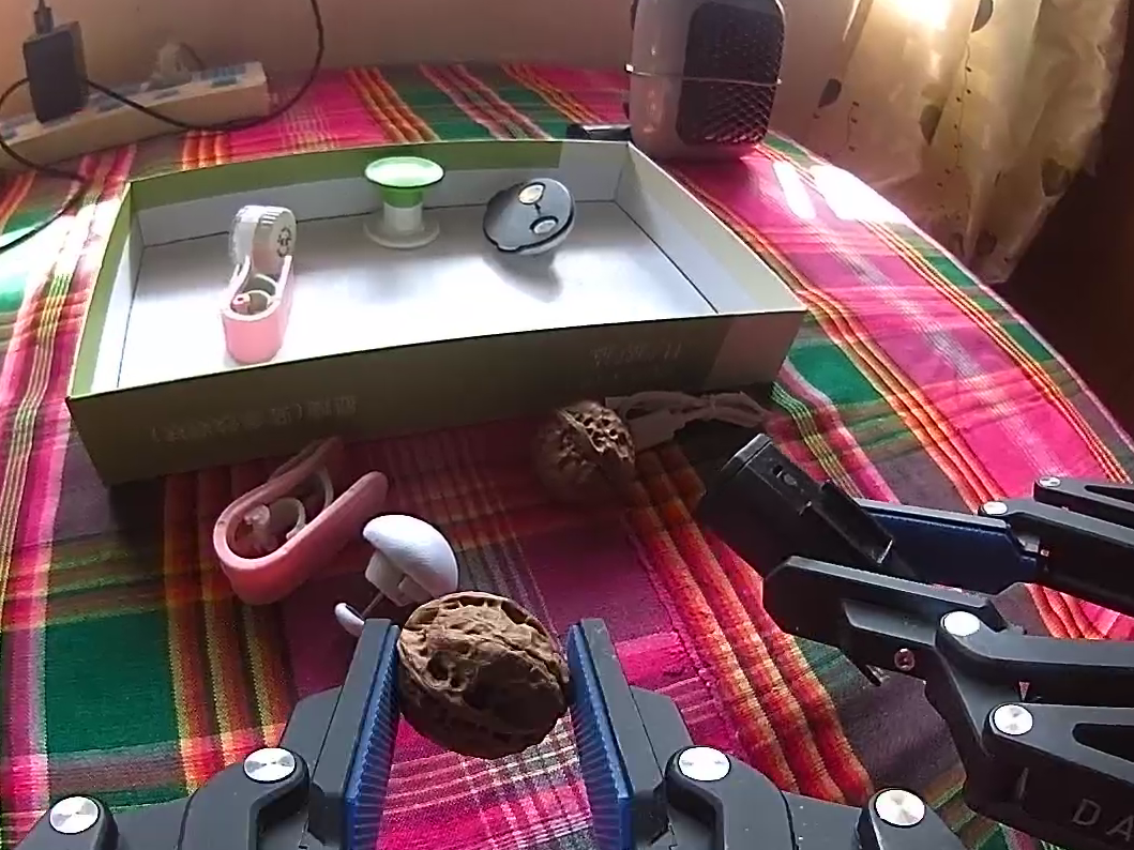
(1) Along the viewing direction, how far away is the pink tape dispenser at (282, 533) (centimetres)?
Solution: The camera is 16.1 centimetres from the pink tape dispenser at (282, 533).
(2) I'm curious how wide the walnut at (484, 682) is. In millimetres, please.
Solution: Roughly 28 millimetres.
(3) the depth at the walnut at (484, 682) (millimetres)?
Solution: Its depth is about 102 millimetres.
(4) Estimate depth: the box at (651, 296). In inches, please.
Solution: Estimated at 10.4 inches.
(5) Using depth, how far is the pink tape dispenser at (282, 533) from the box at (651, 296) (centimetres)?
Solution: Just about 18.3 centimetres.
